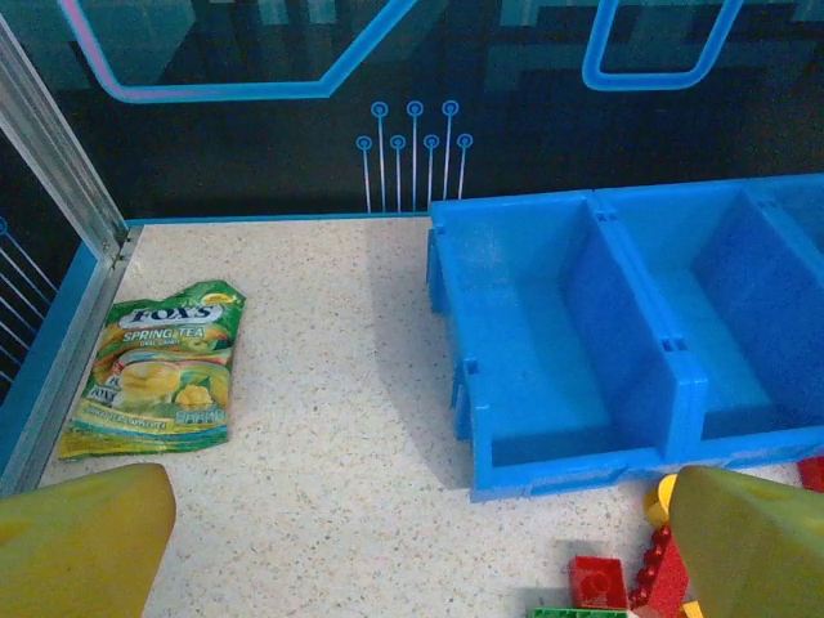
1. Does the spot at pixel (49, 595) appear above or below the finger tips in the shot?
below
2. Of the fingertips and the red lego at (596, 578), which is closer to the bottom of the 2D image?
the red lego at (596, 578)
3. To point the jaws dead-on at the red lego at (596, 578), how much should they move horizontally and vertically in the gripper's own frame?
right by 0.125 m, then down by 0.253 m
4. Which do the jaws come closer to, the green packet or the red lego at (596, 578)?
red lego
